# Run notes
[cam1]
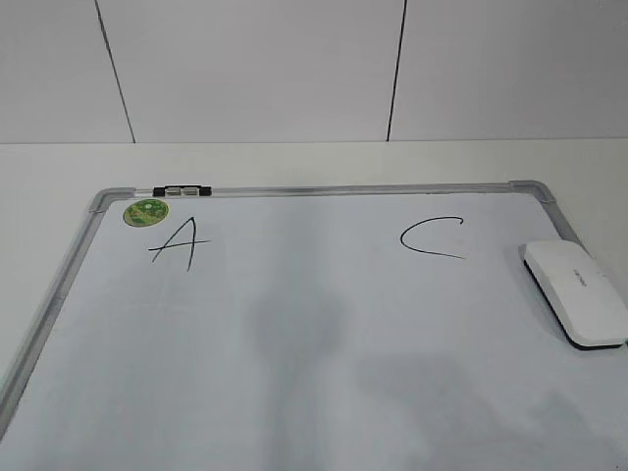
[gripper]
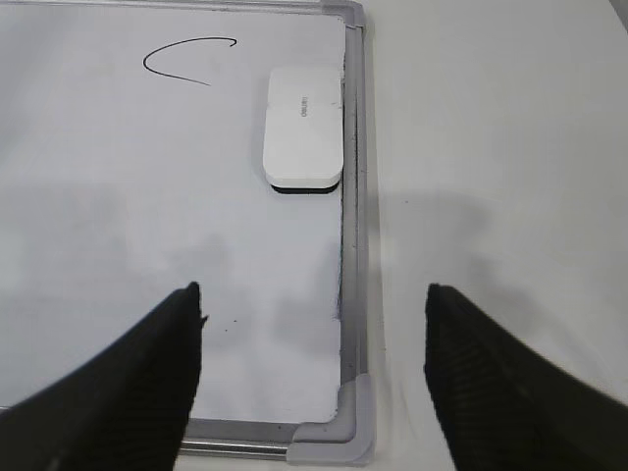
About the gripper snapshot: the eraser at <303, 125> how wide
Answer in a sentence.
I'd estimate 65 millimeters.
